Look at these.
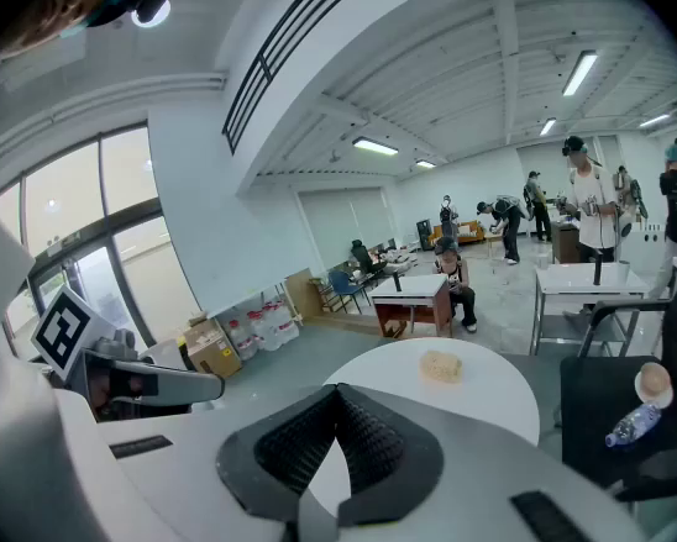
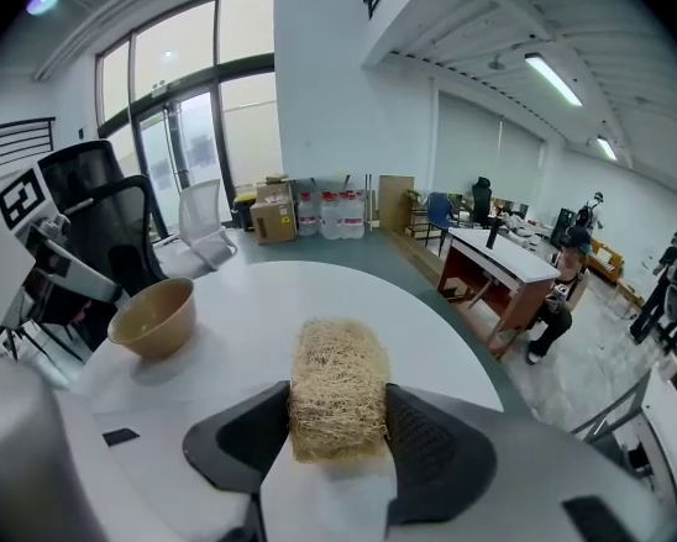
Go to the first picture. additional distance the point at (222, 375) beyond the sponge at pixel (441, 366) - 1.5 meters.
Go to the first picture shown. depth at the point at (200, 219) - 2.4 meters.
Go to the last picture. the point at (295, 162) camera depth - 2.5 meters.
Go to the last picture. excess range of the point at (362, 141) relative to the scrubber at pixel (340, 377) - 2.3 meters.
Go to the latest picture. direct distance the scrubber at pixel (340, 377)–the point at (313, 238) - 2.3 meters.
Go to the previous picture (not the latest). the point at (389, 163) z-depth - 4.7 meters.
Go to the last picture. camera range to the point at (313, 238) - 2.4 meters.
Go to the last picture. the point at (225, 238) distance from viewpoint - 1.1 meters.
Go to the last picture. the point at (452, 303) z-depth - 1.4 meters.
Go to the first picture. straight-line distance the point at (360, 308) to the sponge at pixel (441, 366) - 2.9 meters.
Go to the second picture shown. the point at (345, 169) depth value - 2.6 meters.
